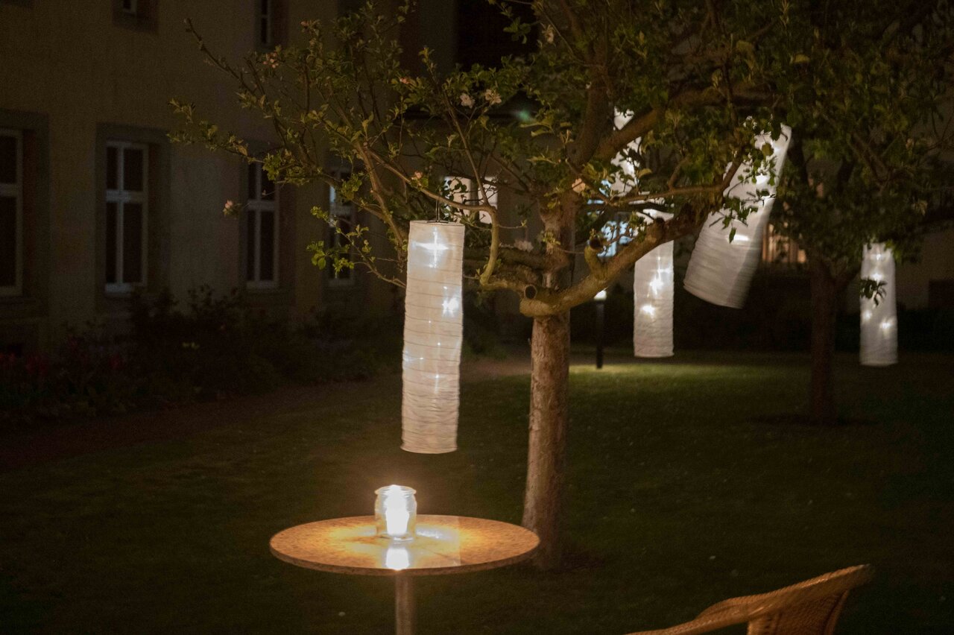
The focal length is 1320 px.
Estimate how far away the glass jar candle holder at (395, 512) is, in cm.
548.0
